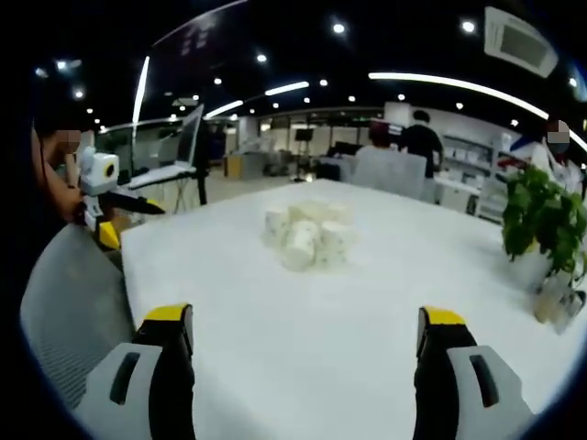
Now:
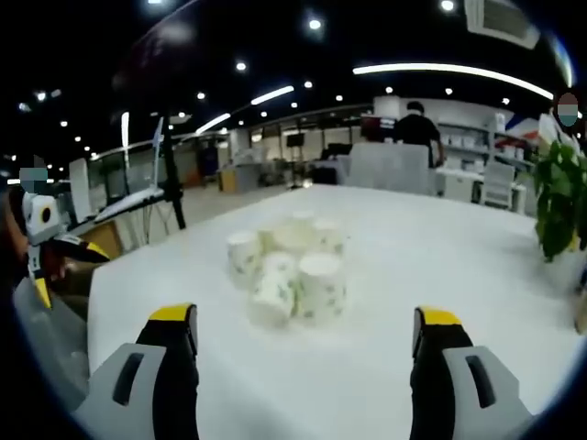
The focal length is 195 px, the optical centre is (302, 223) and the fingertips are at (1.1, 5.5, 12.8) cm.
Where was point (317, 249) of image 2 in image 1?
[332, 220]
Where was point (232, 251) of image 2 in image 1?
[269, 217]
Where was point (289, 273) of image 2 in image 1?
[313, 233]
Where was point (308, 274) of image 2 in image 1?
[329, 230]
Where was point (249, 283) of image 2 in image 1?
[278, 242]
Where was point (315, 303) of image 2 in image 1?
[330, 252]
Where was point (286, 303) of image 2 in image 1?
[310, 251]
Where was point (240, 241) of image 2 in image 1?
[276, 211]
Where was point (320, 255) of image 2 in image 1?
[335, 222]
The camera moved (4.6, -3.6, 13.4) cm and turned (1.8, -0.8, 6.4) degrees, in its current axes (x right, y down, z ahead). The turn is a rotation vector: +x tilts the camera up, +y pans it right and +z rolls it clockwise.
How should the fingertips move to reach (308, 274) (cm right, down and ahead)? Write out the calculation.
Same point in image 1: (329, 230)
Lens distortion: small
Corrected for the turn = (329, 230) rotated by (-1.8, 0.8, -6.4) degrees = (333, 233)
Shift in y = 233 - 274 = -41 px
Pixels from centre = 233 - 223 = 10 px
Depth = (focal length * move down - pixels from centre * move ahead) / shift = (195 * (-3.6) - 10 * 13.4) / (-41) = (-702 - 134) / (-41) = -836 / (-41) = 20.4 cm
Right of the camera ~ 0.6 cm
Down from the camera ~ 5.5 cm
From the fingertips = (right, down, depth) - fingertips = (0.6, 5.5, 20.4) - (1.1, 5.5, 12.8) = (-0.5, 0.0, 7.6) cm
Between the fingers? no
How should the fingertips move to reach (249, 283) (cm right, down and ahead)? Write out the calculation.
Same point in image 1: (278, 242)
Lens distortion: too large to triangulate
Depth by eye ~ 29.7 cm
Right of the camera ~ -8.7 cm
Down from the camera ~ 9.8 cm
From the fingertips = (right, down, depth) - fingertips = (-8.7, 9.8, 29.7) - (1.1, 5.5, 12.8) = (-9.8, 4.3, 16.9) cm
Between the fingers? no
